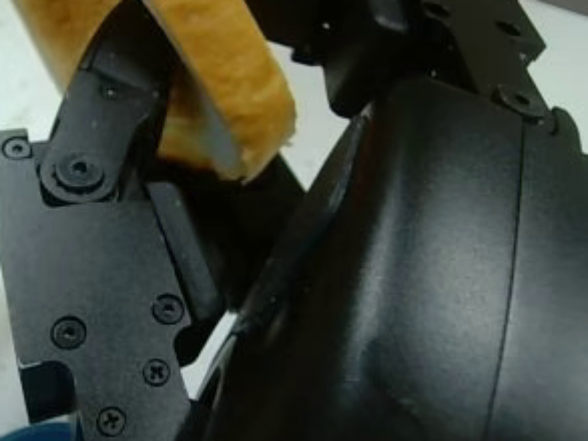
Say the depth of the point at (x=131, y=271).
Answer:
7.5 cm.
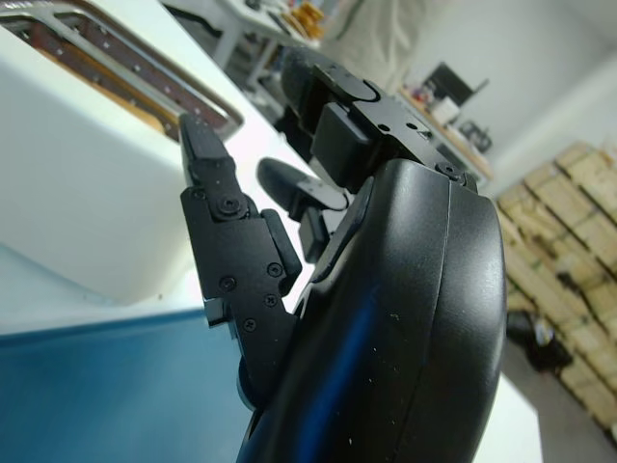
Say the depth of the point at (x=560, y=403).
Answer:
269.0 cm.
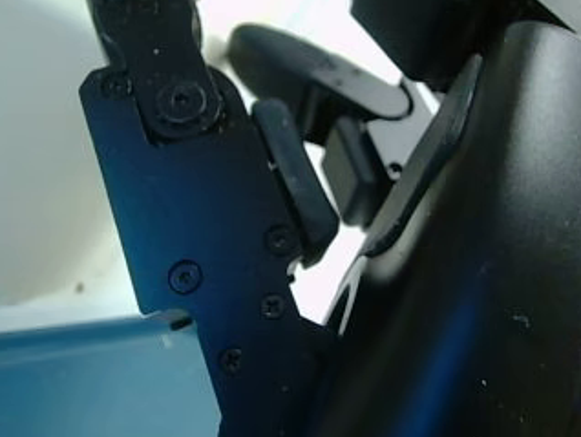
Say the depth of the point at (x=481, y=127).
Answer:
6.4 cm.
